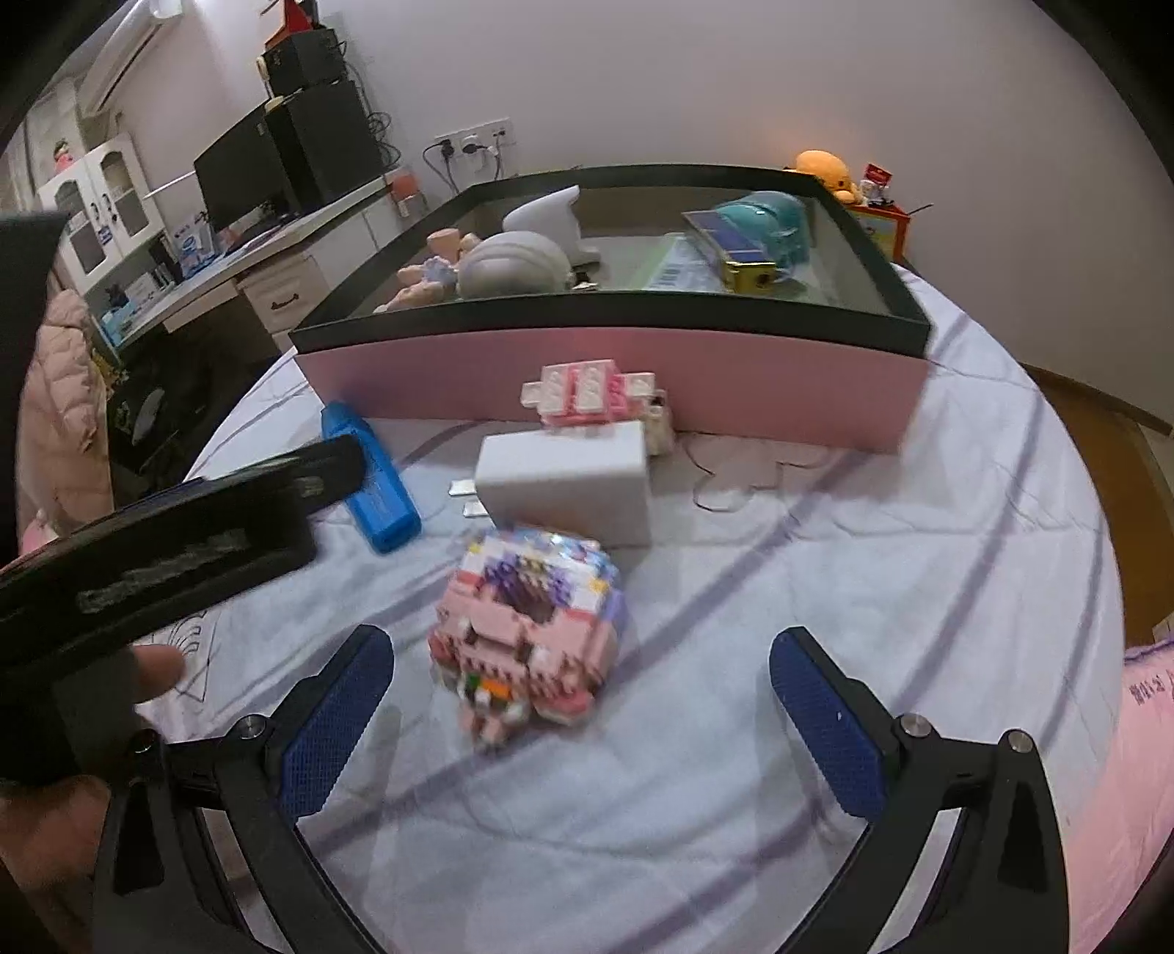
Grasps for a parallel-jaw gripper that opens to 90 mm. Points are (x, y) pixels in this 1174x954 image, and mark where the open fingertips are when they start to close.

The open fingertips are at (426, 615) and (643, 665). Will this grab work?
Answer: Yes

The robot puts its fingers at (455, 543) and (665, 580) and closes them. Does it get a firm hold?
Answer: Yes

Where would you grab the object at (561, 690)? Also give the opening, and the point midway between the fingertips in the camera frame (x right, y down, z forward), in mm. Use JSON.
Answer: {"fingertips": [[454, 537], [668, 580]], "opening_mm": 70, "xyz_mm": [-8, 16, 134]}

